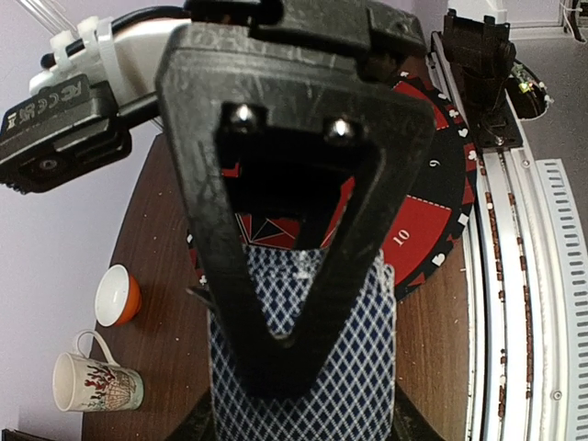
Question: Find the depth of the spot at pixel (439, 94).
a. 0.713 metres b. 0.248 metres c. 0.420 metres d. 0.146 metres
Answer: c. 0.420 metres

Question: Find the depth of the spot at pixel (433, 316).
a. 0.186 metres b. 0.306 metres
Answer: b. 0.306 metres

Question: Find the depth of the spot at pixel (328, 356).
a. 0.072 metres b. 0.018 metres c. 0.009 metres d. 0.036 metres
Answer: a. 0.072 metres

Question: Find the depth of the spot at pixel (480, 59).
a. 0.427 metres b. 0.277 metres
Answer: b. 0.277 metres

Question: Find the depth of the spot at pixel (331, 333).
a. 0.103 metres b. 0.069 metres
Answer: b. 0.069 metres

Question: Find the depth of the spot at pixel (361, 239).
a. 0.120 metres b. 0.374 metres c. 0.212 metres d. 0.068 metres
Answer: d. 0.068 metres

